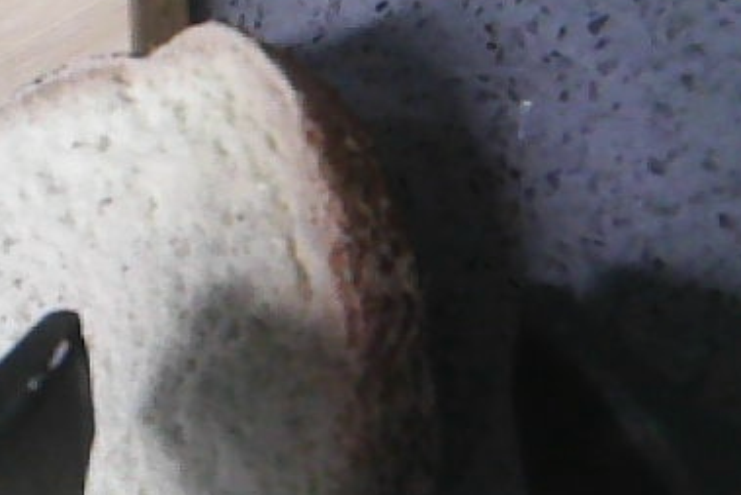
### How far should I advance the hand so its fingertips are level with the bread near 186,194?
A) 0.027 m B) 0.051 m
A

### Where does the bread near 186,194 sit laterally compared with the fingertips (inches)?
0.7 in left

